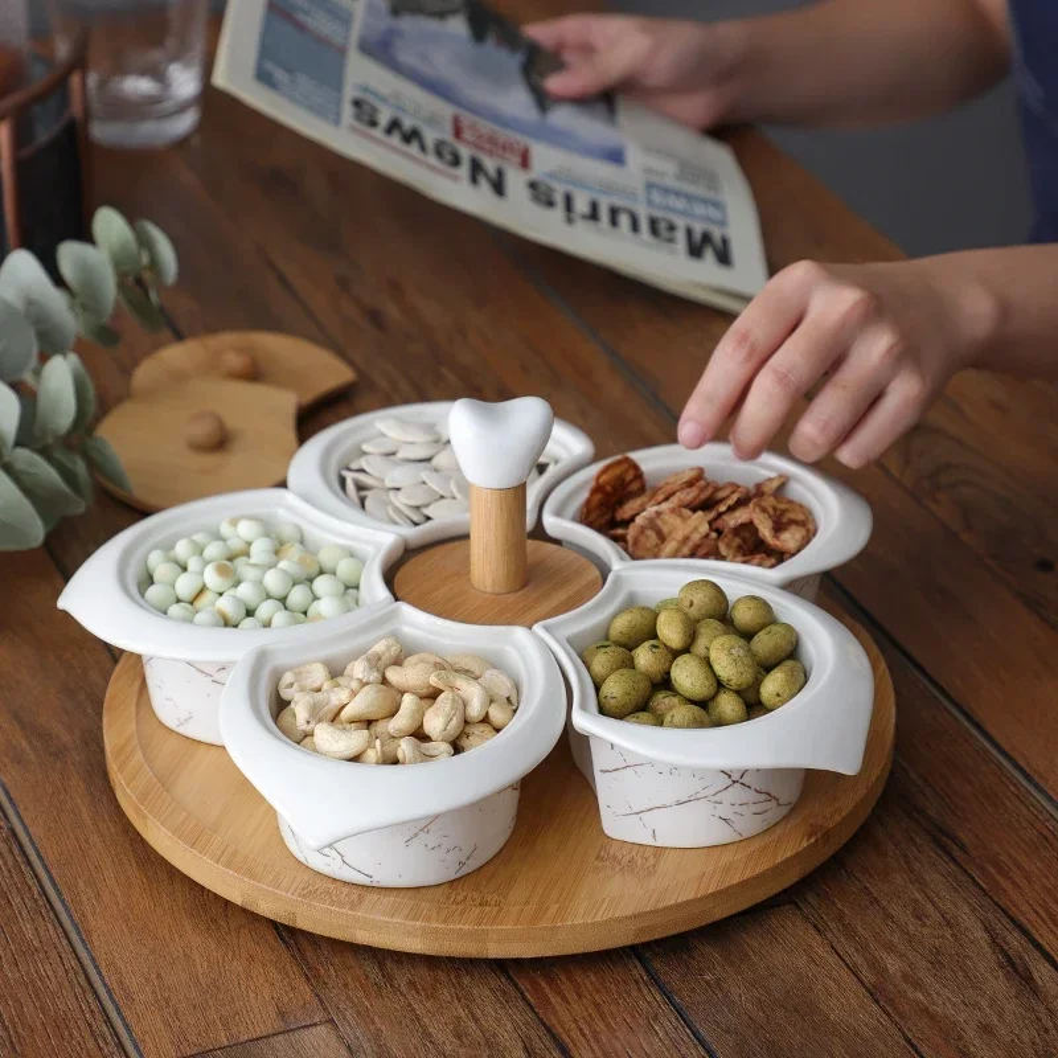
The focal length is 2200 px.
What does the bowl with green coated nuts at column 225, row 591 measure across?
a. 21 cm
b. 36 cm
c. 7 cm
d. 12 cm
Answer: d
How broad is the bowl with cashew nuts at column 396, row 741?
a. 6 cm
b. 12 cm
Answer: b
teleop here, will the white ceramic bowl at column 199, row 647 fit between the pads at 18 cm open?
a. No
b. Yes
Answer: b
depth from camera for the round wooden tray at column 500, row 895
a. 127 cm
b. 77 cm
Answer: b
